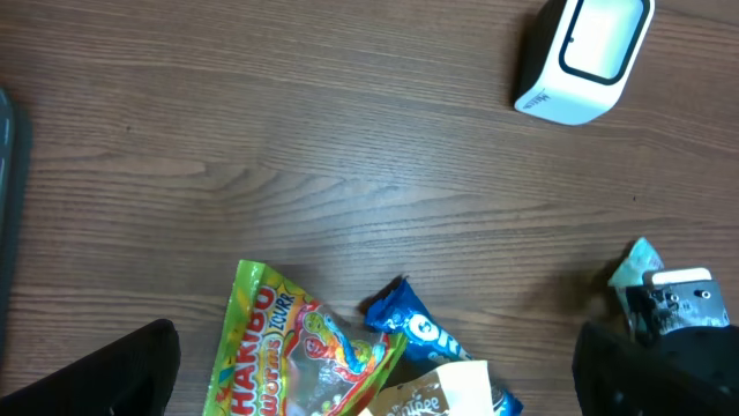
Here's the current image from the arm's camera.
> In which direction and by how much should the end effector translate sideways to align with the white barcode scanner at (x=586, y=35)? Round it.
20 centimeters right
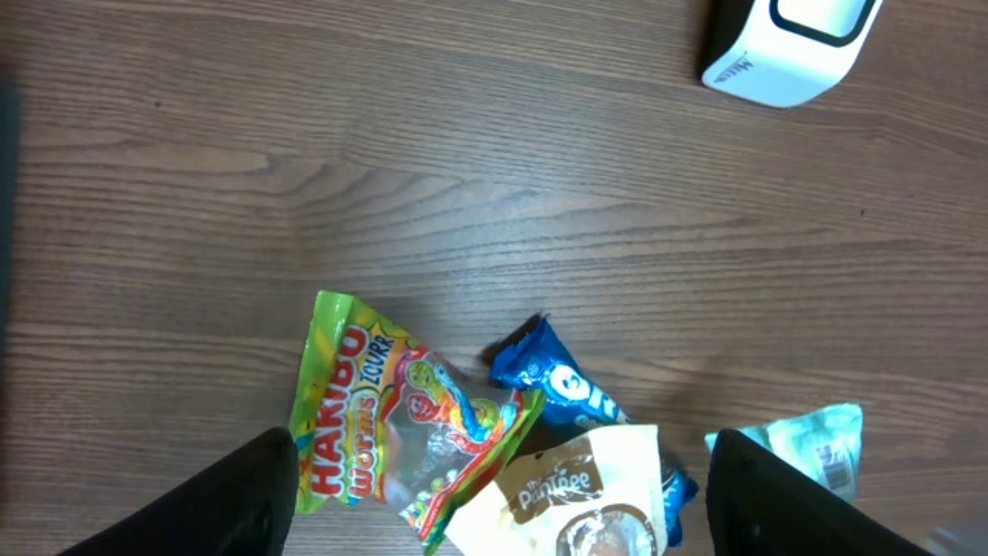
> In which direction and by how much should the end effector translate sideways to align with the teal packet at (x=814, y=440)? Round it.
18 centimeters right
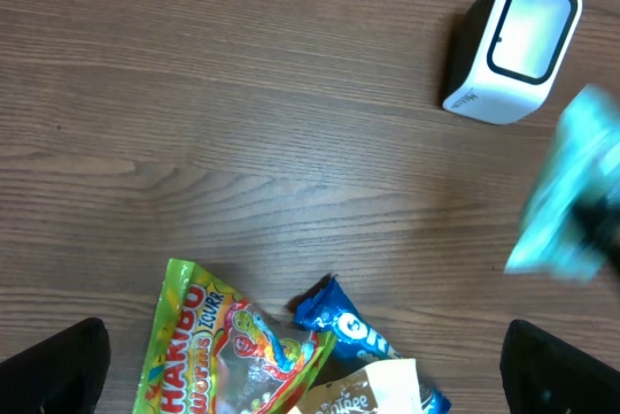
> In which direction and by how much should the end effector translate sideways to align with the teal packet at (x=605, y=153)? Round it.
21 centimeters right
